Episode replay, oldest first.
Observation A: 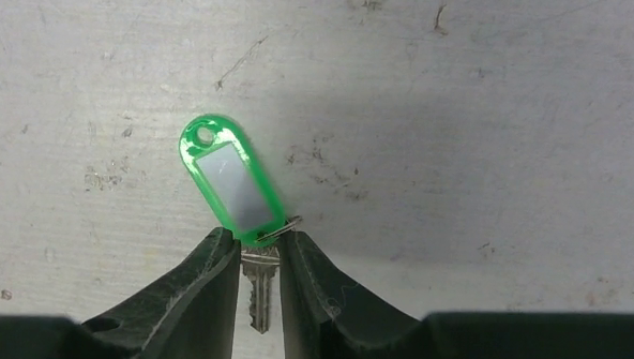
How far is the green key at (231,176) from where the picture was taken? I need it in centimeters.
15.2 centimeters.

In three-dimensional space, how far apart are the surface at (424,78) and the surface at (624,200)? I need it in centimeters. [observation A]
Just about 7.6 centimeters.

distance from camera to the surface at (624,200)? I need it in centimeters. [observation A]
Looks like 15.5 centimeters.

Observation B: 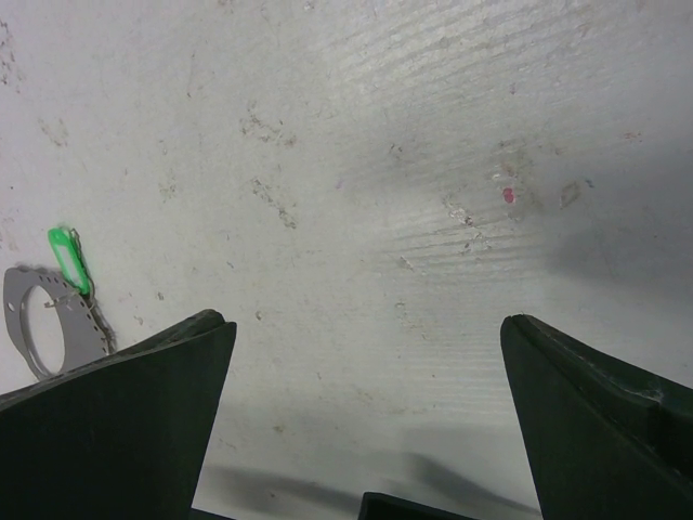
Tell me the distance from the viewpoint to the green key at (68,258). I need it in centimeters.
It's about 32.1 centimeters away.

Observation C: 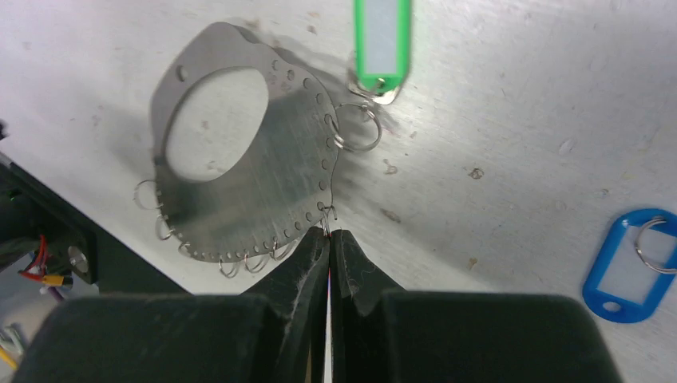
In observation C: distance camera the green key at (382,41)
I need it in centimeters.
Approximately 14.0 centimeters.

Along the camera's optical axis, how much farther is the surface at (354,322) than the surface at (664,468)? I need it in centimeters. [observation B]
Roughly 16.0 centimeters farther from the camera.

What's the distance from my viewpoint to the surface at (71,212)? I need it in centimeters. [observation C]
33.2 centimeters or so.

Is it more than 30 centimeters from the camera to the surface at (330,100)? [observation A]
no

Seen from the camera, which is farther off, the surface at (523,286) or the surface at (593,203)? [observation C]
The surface at (523,286) is the more distant one.

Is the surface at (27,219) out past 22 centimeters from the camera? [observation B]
yes

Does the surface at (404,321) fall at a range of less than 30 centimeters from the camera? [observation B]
yes

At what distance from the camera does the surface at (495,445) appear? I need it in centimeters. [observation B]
About 21.2 centimeters from the camera.

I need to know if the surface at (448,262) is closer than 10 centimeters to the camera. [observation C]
no

